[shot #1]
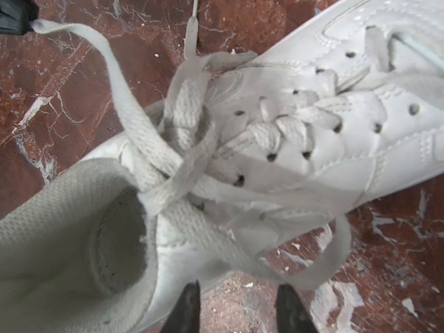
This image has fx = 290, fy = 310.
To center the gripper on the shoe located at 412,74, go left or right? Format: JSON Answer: {"answer": "right"}
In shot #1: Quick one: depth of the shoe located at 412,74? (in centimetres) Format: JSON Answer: {"answer_cm": 10}
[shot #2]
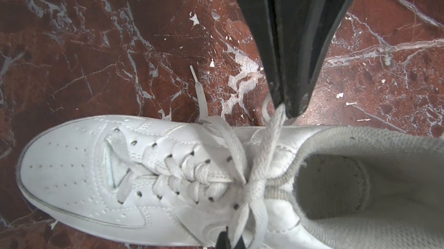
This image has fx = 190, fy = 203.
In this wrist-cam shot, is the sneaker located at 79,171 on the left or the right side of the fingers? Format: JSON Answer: {"answer": "left"}
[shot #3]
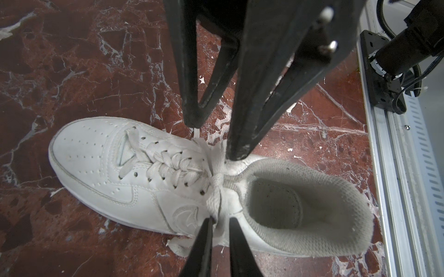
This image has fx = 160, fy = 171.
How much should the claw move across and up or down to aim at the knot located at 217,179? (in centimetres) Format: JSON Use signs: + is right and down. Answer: {"right_cm": 0, "down_cm": -2}
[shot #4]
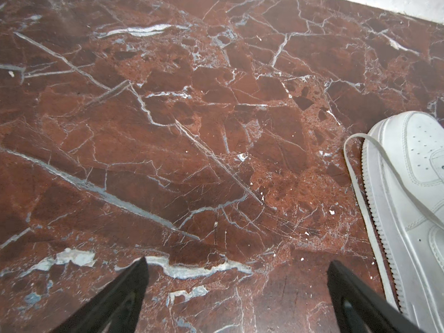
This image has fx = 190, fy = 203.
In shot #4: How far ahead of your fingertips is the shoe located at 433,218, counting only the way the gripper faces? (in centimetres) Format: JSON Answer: {"answer_cm": 8}
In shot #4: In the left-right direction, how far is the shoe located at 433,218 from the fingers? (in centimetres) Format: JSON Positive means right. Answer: {"right_cm": 19}
